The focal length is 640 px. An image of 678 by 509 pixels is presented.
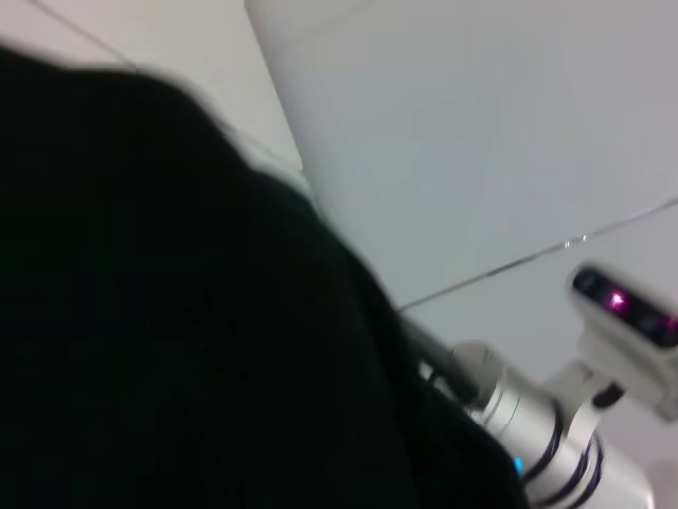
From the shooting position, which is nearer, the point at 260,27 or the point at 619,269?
the point at 619,269

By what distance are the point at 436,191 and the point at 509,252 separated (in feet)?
0.326

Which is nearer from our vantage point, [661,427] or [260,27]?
[661,427]

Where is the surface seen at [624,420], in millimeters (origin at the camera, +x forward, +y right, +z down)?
(633, 284, 158)

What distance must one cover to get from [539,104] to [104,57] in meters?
0.440

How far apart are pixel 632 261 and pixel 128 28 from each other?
49.4 centimetres

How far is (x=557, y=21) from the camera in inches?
26.02

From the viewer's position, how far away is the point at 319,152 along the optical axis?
2.412 feet

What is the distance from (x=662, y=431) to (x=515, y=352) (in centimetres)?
15.2

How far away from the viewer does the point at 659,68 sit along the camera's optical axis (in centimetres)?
63.0

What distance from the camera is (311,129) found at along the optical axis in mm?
739

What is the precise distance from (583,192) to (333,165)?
264 mm

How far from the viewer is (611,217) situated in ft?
2.087

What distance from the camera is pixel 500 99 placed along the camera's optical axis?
0.675 m

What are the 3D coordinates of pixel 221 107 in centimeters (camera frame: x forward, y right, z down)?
(56.3, -9.6, -13.1)

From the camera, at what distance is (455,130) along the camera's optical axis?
27.08 inches

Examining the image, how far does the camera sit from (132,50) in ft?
1.455

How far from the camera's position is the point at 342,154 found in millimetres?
726

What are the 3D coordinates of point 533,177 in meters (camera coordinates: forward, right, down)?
(0.661, 0.205, -0.082)

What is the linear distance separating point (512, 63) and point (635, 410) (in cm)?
36.9
